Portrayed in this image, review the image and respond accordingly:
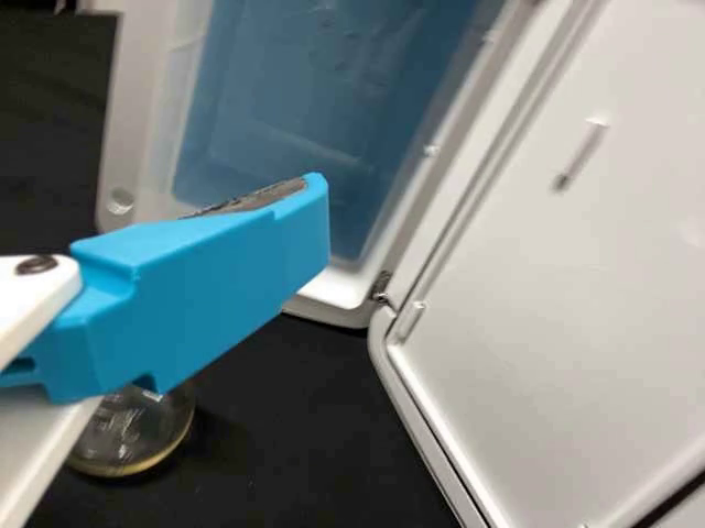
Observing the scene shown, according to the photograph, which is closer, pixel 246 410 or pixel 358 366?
pixel 246 410

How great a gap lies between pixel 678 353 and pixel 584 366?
1.90 inches

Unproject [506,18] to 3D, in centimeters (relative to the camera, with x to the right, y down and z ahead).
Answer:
(10.6, -16.5, 32.4)

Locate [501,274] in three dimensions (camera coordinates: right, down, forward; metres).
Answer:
(0.102, 0.006, 0.321)

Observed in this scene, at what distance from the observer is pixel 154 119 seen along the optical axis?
36.9 cm

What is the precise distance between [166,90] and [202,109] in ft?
0.388

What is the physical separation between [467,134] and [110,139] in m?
0.272

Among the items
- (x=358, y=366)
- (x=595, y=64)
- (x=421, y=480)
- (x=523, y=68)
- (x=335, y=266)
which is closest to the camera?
(x=595, y=64)

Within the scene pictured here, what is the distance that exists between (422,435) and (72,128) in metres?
0.530

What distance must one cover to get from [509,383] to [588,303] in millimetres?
74

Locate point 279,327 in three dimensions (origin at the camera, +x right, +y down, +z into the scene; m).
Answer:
(-0.062, 0.056, 0.431)

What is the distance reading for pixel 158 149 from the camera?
0.404 m

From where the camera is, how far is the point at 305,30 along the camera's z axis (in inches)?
20.04

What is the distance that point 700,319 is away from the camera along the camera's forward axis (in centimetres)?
22.1

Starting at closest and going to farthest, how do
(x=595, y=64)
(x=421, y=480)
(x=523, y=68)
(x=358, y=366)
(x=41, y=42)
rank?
(x=595, y=64)
(x=523, y=68)
(x=421, y=480)
(x=358, y=366)
(x=41, y=42)

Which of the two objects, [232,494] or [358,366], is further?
[358,366]

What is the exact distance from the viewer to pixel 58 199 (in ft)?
1.522

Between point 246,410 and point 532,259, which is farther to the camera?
point 246,410

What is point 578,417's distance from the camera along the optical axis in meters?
0.266

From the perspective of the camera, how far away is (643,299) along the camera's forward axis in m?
0.243

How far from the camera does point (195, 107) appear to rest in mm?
462

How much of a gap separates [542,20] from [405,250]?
0.191 m

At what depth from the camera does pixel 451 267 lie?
362mm
